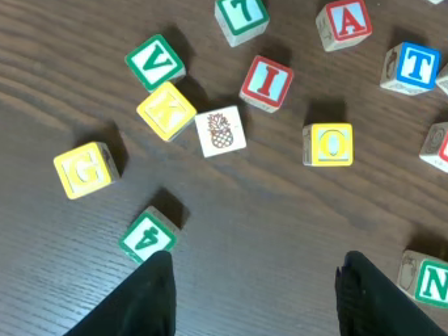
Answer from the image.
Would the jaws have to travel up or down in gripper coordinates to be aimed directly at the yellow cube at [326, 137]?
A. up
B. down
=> B. down
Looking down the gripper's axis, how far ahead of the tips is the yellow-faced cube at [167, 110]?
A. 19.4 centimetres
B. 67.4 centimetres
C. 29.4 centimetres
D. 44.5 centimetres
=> A. 19.4 centimetres
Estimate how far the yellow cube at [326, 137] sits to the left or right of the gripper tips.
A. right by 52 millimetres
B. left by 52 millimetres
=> A. right by 52 millimetres
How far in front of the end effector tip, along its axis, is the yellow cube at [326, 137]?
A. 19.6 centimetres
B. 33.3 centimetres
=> A. 19.6 centimetres
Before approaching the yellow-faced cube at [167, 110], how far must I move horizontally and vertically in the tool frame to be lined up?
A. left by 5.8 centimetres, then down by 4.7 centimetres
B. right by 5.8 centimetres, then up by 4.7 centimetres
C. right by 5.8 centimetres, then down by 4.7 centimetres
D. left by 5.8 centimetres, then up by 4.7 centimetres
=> A. left by 5.8 centimetres, then down by 4.7 centimetres
